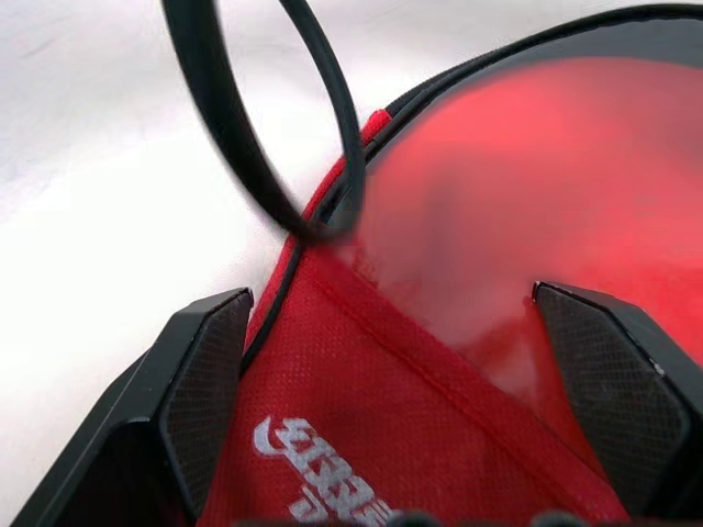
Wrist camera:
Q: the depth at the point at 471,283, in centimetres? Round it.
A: ~11 cm
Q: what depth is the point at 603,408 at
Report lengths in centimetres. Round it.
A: ~8 cm
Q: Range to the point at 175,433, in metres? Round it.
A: ~0.06 m
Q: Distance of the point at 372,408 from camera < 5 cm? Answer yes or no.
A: no
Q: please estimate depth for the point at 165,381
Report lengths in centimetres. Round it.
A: ~6 cm
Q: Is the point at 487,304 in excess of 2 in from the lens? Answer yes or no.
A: yes
